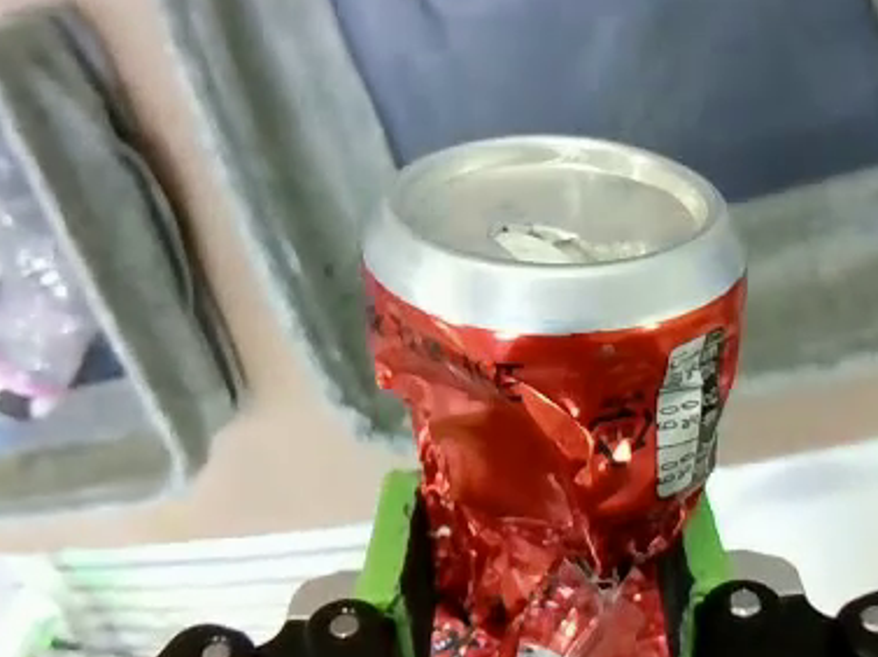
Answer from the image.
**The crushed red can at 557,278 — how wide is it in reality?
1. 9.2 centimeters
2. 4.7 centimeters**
2.

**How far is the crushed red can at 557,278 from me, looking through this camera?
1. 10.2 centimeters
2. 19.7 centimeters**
1.

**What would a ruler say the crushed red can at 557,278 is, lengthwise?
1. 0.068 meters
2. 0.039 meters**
1.

